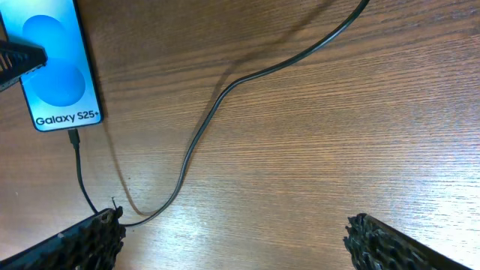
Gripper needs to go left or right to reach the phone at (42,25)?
left

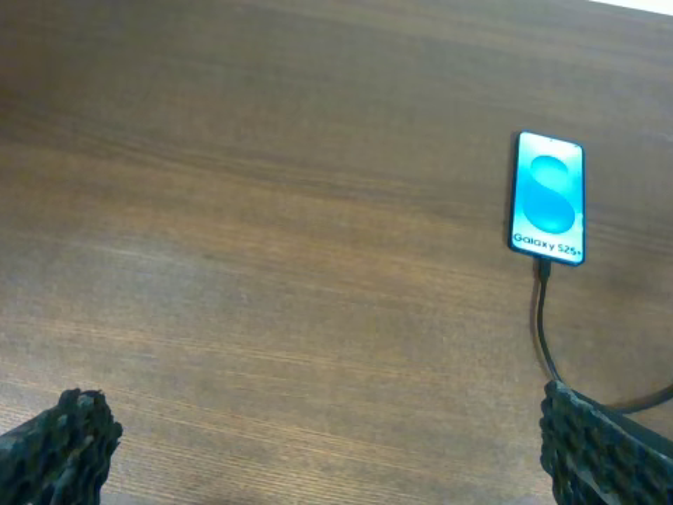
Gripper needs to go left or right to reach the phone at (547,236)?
right

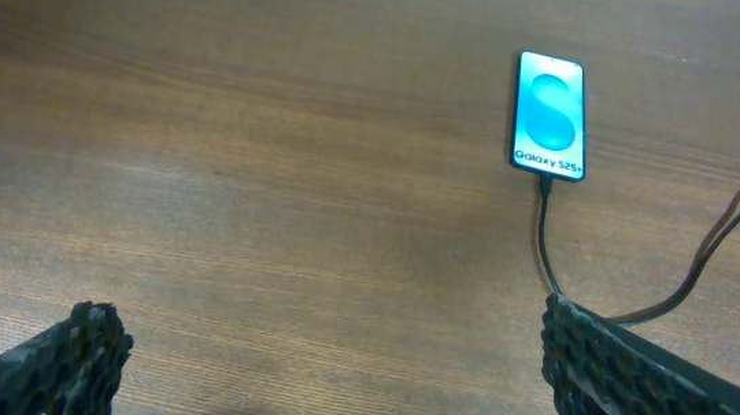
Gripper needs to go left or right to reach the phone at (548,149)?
right

